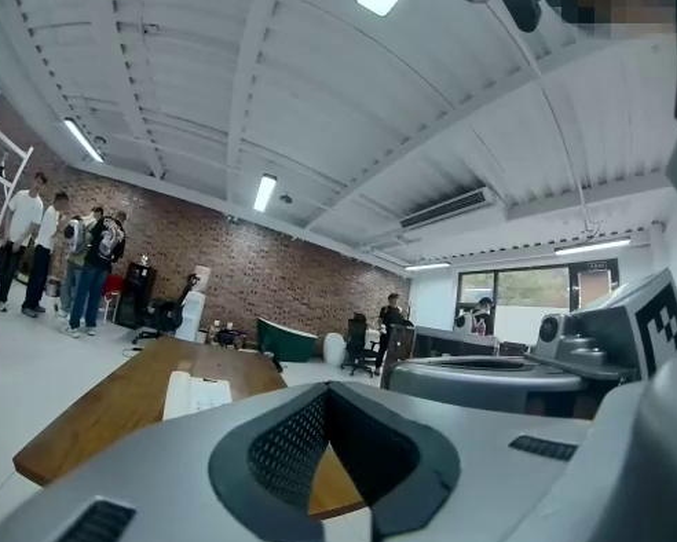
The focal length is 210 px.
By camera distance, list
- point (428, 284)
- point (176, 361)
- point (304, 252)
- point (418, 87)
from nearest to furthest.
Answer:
point (176, 361)
point (418, 87)
point (304, 252)
point (428, 284)

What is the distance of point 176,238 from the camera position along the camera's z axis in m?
3.104

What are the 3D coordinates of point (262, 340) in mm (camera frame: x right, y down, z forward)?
(-1291, 1184, 3290)

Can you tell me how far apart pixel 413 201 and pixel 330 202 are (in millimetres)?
1280

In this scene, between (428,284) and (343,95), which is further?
(428,284)

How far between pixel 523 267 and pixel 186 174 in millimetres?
6891

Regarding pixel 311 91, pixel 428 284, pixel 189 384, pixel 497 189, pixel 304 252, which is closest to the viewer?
pixel 189 384

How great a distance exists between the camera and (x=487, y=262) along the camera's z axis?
12.695 feet

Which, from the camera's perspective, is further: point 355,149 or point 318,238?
point 318,238

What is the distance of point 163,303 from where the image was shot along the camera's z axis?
221.9cm

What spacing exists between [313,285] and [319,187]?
6.679ft

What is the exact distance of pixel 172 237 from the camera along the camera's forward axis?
3070mm

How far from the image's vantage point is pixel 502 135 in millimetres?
1439

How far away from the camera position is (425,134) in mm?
1662

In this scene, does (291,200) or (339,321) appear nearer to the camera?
(291,200)

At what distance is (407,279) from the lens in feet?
18.584

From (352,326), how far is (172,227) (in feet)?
12.657

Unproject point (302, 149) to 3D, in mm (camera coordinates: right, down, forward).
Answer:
(-436, -1485, 2290)

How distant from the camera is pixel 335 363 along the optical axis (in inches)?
153.57

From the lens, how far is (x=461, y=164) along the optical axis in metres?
1.966

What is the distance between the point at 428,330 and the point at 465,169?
1.819 meters

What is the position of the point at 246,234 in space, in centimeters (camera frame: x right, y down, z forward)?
(-175.2, -70.4, 374.2)

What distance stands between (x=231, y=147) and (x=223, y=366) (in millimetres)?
2531
